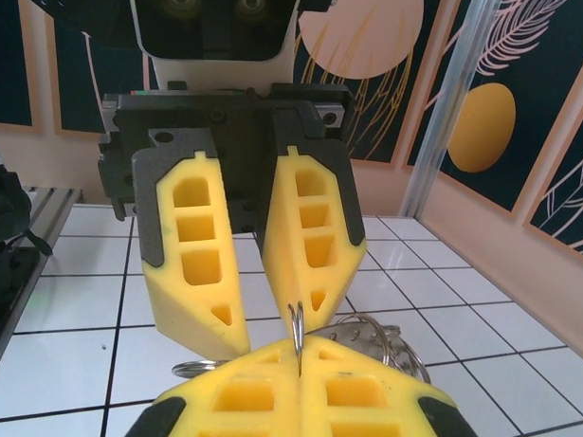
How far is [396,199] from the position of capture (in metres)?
0.91

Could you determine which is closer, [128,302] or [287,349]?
[287,349]

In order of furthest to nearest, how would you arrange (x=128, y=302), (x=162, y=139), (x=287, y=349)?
(x=128, y=302), (x=162, y=139), (x=287, y=349)

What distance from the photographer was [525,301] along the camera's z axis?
644mm

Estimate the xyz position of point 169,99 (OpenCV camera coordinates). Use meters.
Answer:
(-0.042, -0.041, 0.130)

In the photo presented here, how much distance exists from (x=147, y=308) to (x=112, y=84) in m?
0.40

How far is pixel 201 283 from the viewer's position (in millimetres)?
113

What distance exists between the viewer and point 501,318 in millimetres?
567

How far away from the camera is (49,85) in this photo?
60.1cm

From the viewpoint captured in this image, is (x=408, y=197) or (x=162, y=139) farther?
(x=408, y=197)

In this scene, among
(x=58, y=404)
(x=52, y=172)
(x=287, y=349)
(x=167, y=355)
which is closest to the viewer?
(x=287, y=349)

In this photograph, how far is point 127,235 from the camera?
0.58m

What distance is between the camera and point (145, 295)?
1.533ft

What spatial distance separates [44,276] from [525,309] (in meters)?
0.73

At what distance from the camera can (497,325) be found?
547 mm

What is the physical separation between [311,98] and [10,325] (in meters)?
0.41

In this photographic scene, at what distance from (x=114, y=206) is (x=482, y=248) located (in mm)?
743

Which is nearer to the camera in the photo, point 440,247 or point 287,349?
point 287,349

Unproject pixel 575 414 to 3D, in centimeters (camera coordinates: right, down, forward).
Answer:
(32.4, 22.3, 42.0)

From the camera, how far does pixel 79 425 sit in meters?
0.31

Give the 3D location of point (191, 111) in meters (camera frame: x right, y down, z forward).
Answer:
(-0.034, -0.037, 0.128)

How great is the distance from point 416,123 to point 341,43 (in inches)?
9.91

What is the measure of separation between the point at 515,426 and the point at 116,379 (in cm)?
41.3
